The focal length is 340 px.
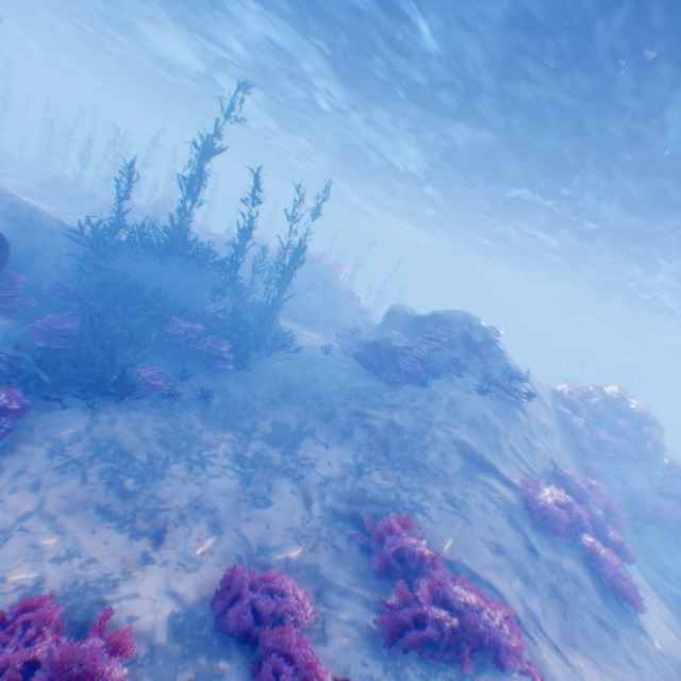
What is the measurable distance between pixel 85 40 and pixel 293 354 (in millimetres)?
36970

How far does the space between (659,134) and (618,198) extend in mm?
5585

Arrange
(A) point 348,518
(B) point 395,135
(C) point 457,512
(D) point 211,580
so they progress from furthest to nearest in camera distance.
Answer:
1. (B) point 395,135
2. (C) point 457,512
3. (A) point 348,518
4. (D) point 211,580

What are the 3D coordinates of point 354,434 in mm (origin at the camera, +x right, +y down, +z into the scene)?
(436, 2859, 10336)

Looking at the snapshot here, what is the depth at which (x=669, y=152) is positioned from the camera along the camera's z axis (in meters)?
12.1

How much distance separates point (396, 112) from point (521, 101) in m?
6.98

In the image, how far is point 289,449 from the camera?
9.41 metres

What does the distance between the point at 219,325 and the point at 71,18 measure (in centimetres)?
3176

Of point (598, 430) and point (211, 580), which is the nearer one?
point (211, 580)

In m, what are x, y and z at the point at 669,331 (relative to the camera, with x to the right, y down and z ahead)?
(36.84, -1.01, 38.09)

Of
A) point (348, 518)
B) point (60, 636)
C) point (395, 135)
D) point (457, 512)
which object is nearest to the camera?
point (60, 636)

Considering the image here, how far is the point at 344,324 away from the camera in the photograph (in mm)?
22047

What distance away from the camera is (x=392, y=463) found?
948 centimetres

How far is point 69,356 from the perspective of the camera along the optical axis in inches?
343

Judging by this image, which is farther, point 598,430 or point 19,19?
point 19,19

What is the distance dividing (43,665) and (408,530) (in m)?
6.00

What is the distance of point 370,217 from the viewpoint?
2080 inches

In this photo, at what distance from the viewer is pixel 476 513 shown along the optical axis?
8.48 meters

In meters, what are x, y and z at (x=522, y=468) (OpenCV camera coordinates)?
(5.84, 4.10, 10.89)

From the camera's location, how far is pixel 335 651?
16.8 feet

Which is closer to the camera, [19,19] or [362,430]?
[362,430]

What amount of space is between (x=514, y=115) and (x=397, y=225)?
3586 cm

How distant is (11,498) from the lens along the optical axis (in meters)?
6.11
